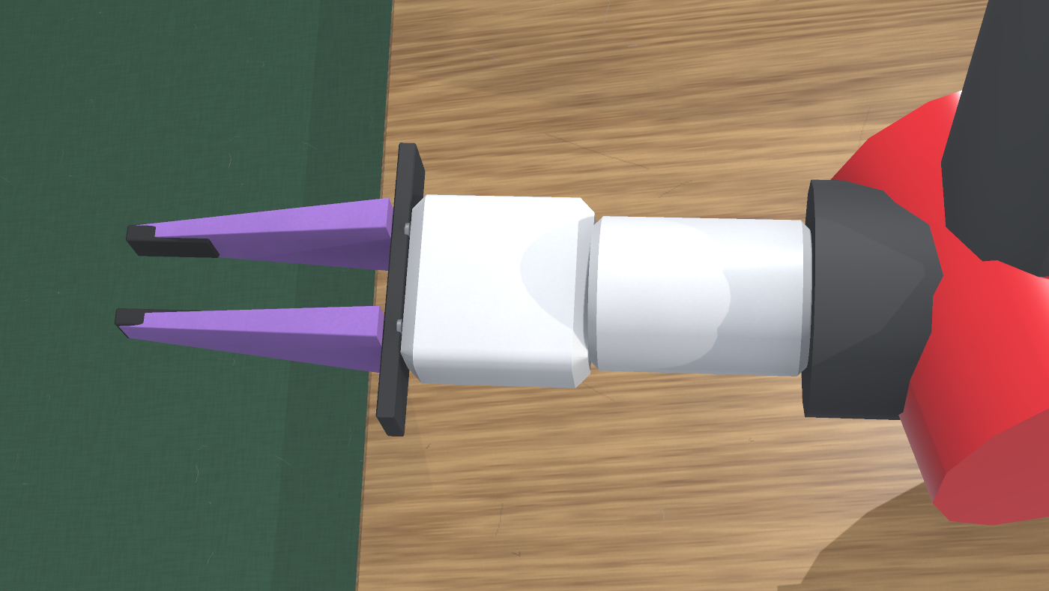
**Question:** Guess how far the spot at (x=760, y=427) is from the lens. Measure in mm.
**Answer:** around 770 mm

**Question:** Depth estimate for the spot at (x=1047, y=509), please. Measure in mm.
**Answer:** around 611 mm

**Question:** Who's closer to the camera, the spot at (x=820, y=569) or the spot at (x=993, y=519)?
**Answer:** the spot at (x=993, y=519)

**Question:** the depth at the spot at (x=954, y=515) in mm?
**Answer:** around 593 mm

**Question:** Tell me the distance between the camera and the spot at (x=615, y=574). Measure in mm.
**Answer:** around 757 mm

**Question:** what depth is the spot at (x=116, y=32) at
Measure in mm.
**Answer:** around 1936 mm

**Question:** Estimate the distance that separates the spot at (x=1047, y=509) and the spot at (x=954, y=515). Measure in mm.
**Answer:** around 39 mm

